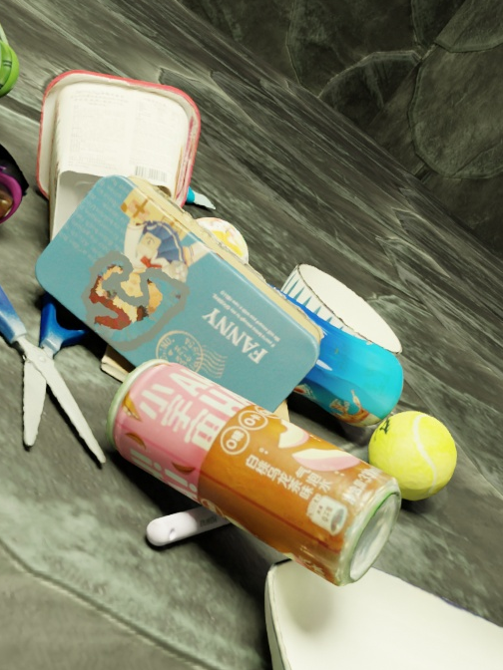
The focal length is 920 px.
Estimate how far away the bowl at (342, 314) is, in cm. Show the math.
Endpoints: (290, 273), (402, 349)
Real size ≈ 11.8 cm
Size in pixels = √((402 - 290)² + (349 - 273)²) = 135 px
Distance = focal length · real size / size in pixels = 920 · 11.8 / 135 = 80.4 cm
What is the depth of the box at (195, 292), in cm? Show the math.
Endpoints: (71, 212), (288, 394)
Real size ≈ 17.4 cm
Size in pixels = √((288 - 71)² + (394 - 212)²) = 283 px
Distance = focal length · real size / size in pixels = 920 · 17.4 / 283 = 56.6 cm
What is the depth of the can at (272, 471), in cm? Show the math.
Endpoints: (121, 385), (385, 544)
Real size ≈ 15.4 cm
Size in pixels = √((385 - 121)² + (544 - 385)²) = 308 px
Distance = focal length · real size / size in pixels = 920 · 15.4 / 308 = 46.0 cm
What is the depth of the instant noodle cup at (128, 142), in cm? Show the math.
Endpoints: (56, 75), (55, 235)
Real size ≈ 11.6 cm
Size in pixels = √((56 - 55)² + (235 - 75)²) = 160 px
Distance = focal length · real size / size in pixels = 920 · 11.6 / 160 = 66.7 cm
